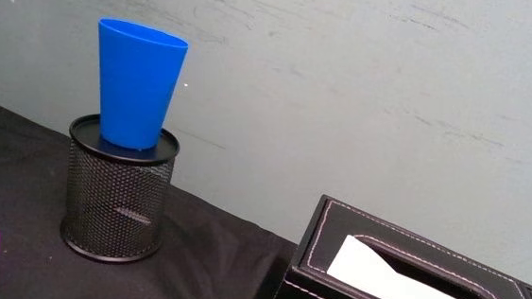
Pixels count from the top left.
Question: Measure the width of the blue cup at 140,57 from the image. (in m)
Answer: 0.050 metres.

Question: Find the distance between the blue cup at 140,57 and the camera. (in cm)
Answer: 24.3 centimetres.

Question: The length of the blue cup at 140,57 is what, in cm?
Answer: 9.4 centimetres.

